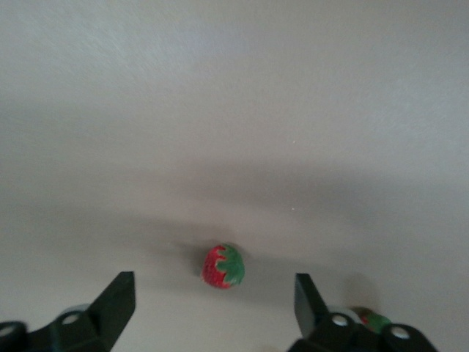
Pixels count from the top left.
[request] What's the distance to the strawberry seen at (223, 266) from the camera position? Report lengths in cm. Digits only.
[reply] 19.5
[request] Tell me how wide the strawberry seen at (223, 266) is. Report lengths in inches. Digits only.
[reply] 1.2
